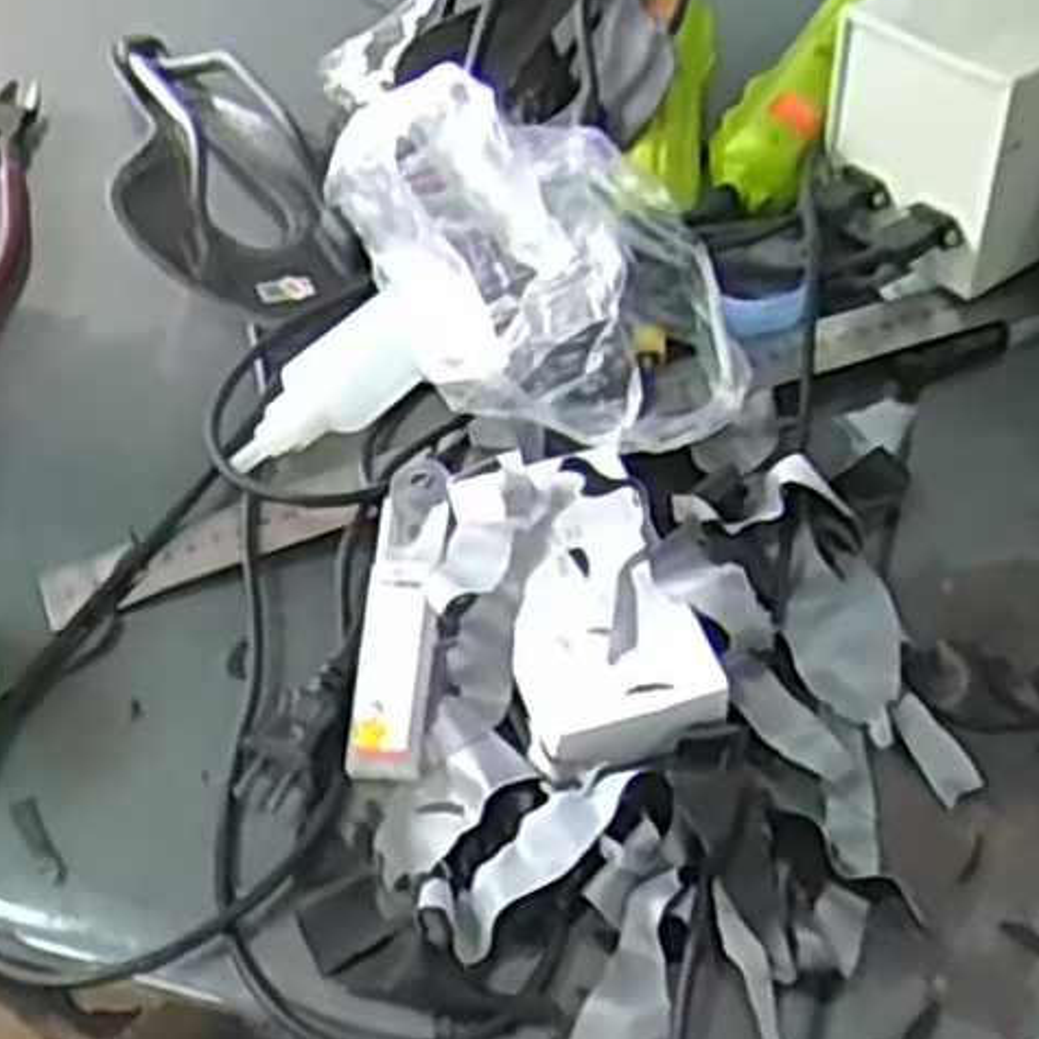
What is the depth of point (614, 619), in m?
0.492
